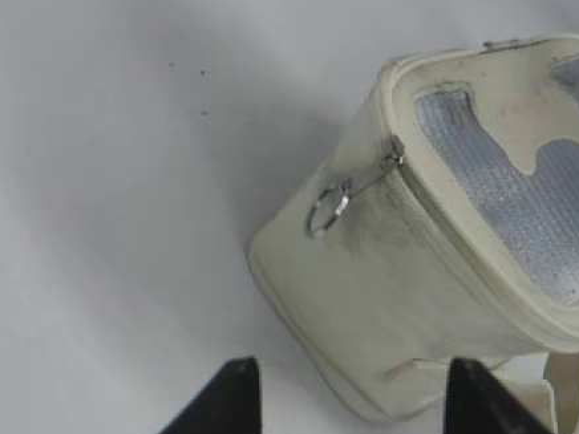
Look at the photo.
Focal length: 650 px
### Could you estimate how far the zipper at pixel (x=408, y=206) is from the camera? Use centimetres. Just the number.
25.9

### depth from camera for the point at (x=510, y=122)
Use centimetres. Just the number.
30.6

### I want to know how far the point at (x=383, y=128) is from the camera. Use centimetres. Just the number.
26.6

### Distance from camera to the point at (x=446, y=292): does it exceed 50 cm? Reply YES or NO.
NO

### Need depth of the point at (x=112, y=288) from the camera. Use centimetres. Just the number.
33.2

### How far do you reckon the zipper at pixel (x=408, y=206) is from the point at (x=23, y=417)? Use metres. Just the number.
0.186

